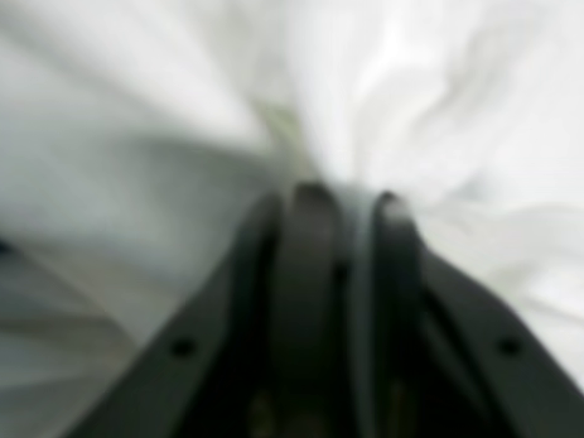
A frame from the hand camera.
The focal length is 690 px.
1. Need depth of the spot at (126, 244) from the camera.
12.6 centimetres
2. From the viewpoint of this shot, is the spot at (46, 325) under 30 centimetres away?
yes
3. Is the distance from the camera to the spot at (169, 381) smaller than the distance from the camera to the spot at (110, 335)?
yes
